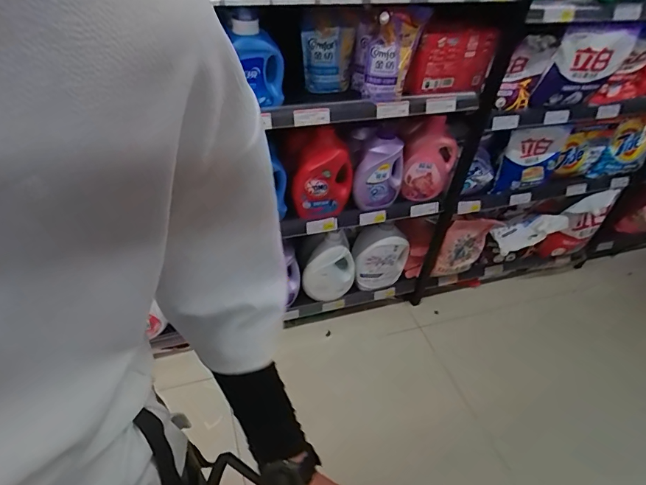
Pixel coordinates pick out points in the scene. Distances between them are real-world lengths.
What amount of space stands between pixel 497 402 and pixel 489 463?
22.3 cm

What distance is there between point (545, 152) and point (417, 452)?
126.6 cm

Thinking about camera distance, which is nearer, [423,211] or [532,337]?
[423,211]

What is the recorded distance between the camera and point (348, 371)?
1.955 metres

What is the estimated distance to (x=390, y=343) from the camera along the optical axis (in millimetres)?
1846

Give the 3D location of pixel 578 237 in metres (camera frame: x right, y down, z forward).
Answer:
(1.085, -0.021, 1.827)

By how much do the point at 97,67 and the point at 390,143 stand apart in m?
1.149

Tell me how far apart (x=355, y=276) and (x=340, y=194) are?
0.378 m

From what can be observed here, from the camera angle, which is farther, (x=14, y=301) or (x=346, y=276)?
(x=346, y=276)

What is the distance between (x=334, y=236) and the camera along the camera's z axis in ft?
4.697

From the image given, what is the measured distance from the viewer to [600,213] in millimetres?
1731

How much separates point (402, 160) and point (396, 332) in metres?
0.818

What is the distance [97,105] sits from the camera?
0.569ft

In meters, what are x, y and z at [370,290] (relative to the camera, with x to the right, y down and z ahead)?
(0.183, 0.186, 1.615)

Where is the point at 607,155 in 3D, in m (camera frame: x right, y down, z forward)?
(1.070, -0.327, 1.624)

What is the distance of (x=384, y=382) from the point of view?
6.098ft

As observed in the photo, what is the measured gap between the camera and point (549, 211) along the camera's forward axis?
1712 mm

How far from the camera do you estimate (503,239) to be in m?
1.740

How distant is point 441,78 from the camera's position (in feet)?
3.727

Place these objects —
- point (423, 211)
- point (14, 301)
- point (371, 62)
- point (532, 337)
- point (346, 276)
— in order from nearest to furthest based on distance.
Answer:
point (14, 301)
point (371, 62)
point (423, 211)
point (346, 276)
point (532, 337)

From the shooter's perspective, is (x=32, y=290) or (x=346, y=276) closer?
(x=32, y=290)

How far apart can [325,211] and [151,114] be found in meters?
1.129

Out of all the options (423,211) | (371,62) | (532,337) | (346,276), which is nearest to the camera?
(371,62)
